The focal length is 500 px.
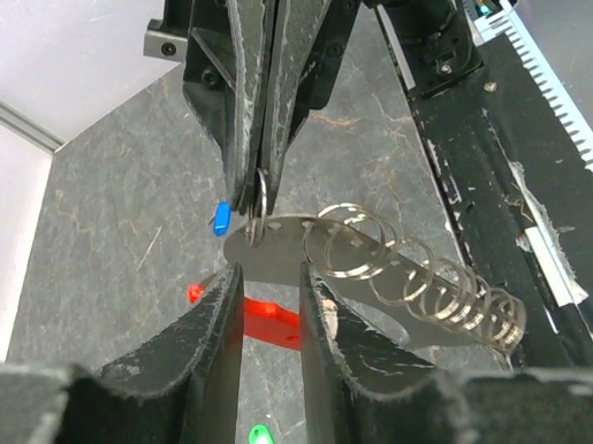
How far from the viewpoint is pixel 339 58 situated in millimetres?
200

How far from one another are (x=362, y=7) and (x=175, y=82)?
358 millimetres

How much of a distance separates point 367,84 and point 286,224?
485mm

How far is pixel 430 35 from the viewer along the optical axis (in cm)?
54.7

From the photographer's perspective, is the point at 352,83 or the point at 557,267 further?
the point at 352,83

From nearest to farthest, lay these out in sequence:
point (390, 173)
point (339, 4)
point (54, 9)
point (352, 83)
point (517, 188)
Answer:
point (339, 4) < point (517, 188) < point (390, 173) < point (352, 83) < point (54, 9)

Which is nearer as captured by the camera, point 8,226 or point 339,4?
point 339,4

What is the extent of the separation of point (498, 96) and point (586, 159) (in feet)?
0.357

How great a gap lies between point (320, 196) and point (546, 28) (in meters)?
0.278

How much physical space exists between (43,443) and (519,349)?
0.401 m

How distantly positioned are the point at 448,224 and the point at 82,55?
29.41 inches

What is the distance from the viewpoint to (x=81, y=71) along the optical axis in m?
0.912

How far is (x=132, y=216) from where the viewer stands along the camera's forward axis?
0.740 metres

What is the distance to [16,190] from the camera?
3.057 feet

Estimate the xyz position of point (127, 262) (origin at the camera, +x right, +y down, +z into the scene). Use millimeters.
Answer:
(-241, 58, 697)

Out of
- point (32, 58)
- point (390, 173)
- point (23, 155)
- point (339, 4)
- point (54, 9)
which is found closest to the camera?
point (339, 4)

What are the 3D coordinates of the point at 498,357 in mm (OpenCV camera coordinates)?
(151, 102, 381)

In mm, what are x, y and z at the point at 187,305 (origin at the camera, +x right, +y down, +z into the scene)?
(-131, 100, 591)

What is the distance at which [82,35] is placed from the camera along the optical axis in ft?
2.795

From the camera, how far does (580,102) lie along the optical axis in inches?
17.18

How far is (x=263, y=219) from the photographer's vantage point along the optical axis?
142mm

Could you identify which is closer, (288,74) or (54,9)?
(288,74)

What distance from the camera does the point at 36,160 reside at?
0.998 metres
